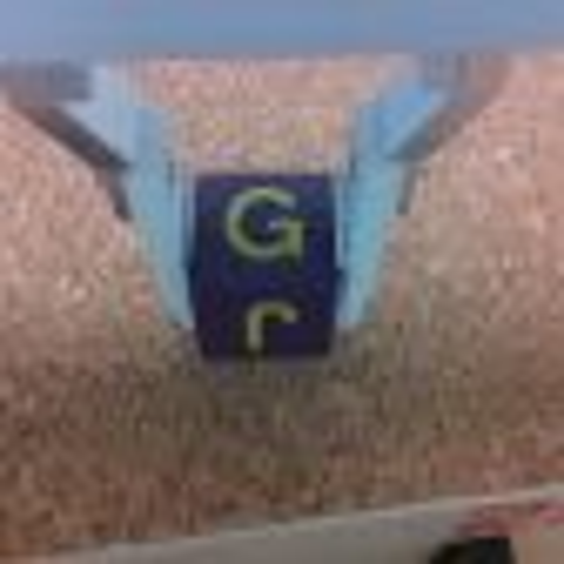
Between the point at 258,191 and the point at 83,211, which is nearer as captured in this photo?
the point at 258,191

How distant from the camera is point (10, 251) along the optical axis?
225 millimetres

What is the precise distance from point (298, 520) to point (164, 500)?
3.5 cm

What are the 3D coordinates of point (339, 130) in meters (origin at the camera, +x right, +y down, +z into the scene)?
(0.018, -0.056, 0.260)

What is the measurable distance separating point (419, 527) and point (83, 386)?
103 mm

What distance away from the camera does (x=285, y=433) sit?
0.637 ft

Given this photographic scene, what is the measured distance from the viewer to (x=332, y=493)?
0.610 feet

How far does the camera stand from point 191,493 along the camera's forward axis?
0.185m

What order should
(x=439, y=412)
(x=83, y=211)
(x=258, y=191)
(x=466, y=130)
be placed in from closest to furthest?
1. (x=258, y=191)
2. (x=439, y=412)
3. (x=83, y=211)
4. (x=466, y=130)

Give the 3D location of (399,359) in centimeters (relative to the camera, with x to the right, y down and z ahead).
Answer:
(3.3, 2.3, 20.8)

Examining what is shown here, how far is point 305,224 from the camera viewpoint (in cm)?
17.2

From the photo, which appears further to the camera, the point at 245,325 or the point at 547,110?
the point at 547,110

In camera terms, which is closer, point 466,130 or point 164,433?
point 164,433

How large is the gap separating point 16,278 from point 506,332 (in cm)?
15.1

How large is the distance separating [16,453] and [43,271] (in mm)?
58

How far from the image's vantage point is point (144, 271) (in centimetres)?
22.2

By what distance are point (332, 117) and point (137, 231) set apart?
0.086 metres

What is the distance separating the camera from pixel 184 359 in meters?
0.206

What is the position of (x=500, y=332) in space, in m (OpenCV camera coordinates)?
(0.064, 0.015, 0.215)

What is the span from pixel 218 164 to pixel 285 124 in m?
0.032

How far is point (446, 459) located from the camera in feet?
0.629

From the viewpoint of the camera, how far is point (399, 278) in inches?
8.83

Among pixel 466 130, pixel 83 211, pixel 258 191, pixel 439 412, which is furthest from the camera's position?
pixel 466 130
